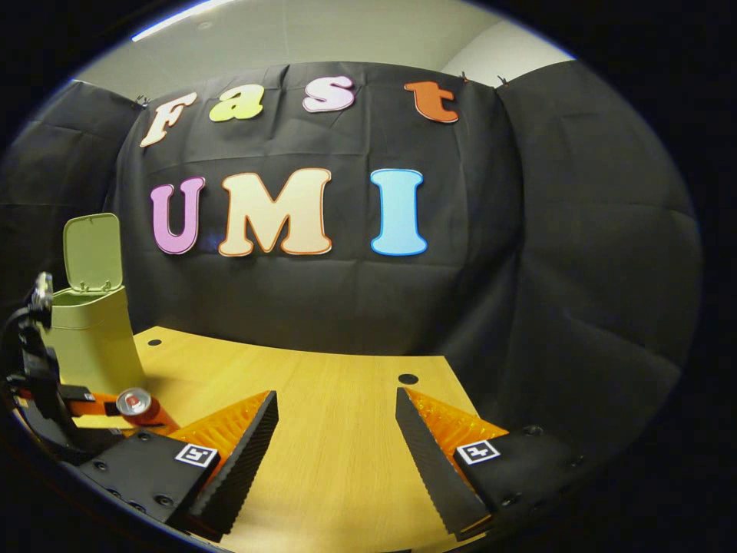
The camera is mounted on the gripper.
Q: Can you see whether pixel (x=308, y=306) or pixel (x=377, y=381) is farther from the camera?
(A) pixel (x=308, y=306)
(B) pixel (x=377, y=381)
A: (A) pixel (x=308, y=306)
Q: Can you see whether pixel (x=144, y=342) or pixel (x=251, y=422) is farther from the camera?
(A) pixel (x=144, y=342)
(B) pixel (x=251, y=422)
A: (A) pixel (x=144, y=342)
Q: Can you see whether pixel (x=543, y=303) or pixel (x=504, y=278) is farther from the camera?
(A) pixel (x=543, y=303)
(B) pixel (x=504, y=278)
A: (B) pixel (x=504, y=278)
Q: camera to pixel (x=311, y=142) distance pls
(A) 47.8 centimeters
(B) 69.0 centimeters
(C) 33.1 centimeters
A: (B) 69.0 centimeters
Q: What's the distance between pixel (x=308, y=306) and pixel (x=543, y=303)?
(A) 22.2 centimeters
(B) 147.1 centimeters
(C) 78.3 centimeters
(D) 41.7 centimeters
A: (C) 78.3 centimeters
